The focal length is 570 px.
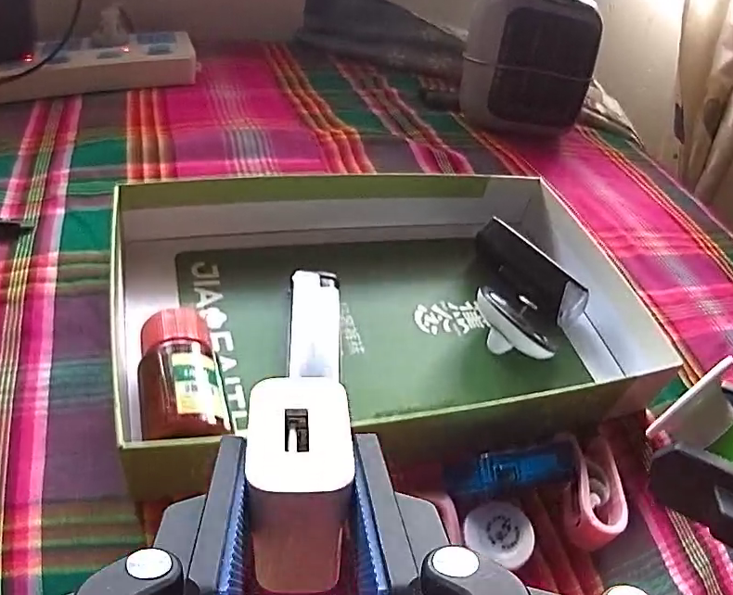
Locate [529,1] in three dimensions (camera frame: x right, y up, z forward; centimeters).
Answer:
(13.1, 22.6, 38.6)

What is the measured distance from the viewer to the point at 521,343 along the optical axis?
0.810 feet

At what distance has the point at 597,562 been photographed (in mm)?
195

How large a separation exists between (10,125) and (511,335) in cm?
36.2

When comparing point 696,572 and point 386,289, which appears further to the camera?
point 386,289

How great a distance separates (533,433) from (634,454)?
0.191 feet

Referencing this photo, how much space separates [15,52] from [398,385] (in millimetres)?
393

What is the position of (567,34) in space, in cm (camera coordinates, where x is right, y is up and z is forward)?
(16.7, 20.9, 40.8)

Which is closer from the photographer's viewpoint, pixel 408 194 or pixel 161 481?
pixel 161 481

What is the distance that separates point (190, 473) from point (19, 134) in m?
0.298

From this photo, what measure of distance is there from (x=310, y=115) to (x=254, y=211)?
168 millimetres

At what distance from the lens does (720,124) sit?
55.6cm

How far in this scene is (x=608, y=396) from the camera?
226 millimetres

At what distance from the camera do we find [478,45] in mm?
417

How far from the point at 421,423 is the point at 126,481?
9.8cm

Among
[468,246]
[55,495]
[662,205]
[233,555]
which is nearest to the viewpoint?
[233,555]

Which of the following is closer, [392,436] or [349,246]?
[392,436]

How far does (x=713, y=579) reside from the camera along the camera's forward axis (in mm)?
194

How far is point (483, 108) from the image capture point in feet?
1.447

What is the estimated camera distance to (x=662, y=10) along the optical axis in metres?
0.641

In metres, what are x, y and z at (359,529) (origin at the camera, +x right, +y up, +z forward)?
(0.000, -0.041, 0.095)

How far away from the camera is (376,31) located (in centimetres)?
52.2

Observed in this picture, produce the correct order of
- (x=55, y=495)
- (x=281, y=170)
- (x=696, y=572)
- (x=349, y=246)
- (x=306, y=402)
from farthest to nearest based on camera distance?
1. (x=281, y=170)
2. (x=349, y=246)
3. (x=696, y=572)
4. (x=55, y=495)
5. (x=306, y=402)
